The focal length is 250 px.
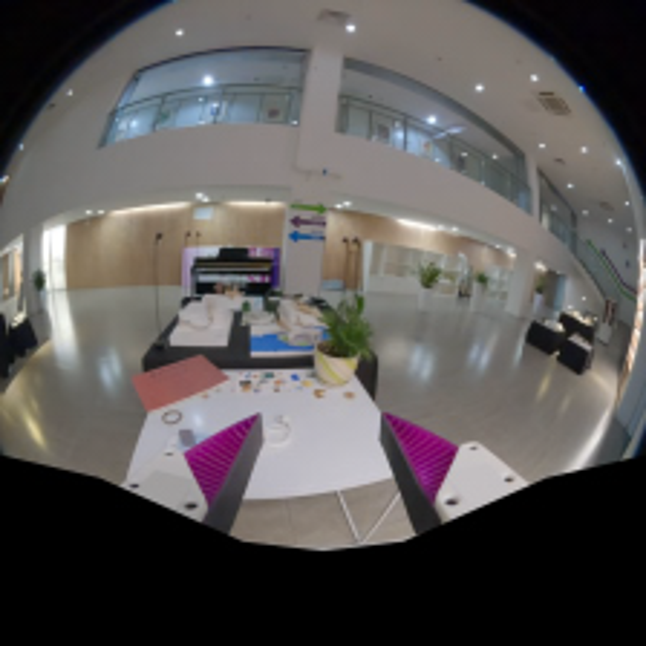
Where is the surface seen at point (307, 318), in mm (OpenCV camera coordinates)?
(-105, -21, 1641)

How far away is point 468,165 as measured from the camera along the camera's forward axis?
14.526 ft

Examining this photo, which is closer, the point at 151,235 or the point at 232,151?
the point at 232,151

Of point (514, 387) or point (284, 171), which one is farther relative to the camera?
point (284, 171)

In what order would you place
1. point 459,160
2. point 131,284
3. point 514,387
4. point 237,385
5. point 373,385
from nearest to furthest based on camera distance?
1. point 237,385
2. point 373,385
3. point 514,387
4. point 459,160
5. point 131,284

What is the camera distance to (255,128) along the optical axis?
2.92 meters

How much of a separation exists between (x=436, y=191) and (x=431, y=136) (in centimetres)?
147.9

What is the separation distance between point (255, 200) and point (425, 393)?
4710mm

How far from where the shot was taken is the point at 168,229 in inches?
190.10

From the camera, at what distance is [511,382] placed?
2.66 m

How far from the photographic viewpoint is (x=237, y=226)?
539.0 centimetres

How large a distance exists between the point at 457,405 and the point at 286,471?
2265 mm

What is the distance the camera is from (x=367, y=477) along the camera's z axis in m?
0.57

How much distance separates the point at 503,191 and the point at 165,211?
28.905ft

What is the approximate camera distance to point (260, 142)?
10.004ft

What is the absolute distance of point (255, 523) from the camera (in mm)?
983

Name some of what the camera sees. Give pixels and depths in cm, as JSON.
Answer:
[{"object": "salmon-coloured flat sheet", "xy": [180, 379], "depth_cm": 87.8}, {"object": "white table", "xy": [312, 462], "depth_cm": 61.3}, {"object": "shiny floor", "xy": [491, 361], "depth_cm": 324.6}, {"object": "potted green plant", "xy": [344, 338], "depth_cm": 92.9}]

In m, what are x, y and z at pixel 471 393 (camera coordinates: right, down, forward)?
(1.698, 0.823, 2.447)
